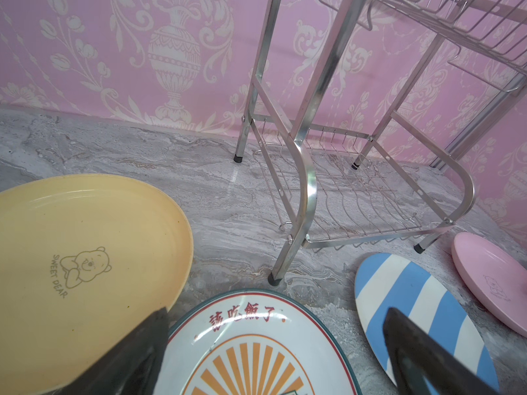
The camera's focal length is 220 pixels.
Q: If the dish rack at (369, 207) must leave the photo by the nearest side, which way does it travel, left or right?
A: Right.
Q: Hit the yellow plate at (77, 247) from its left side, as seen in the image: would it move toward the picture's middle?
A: Yes.
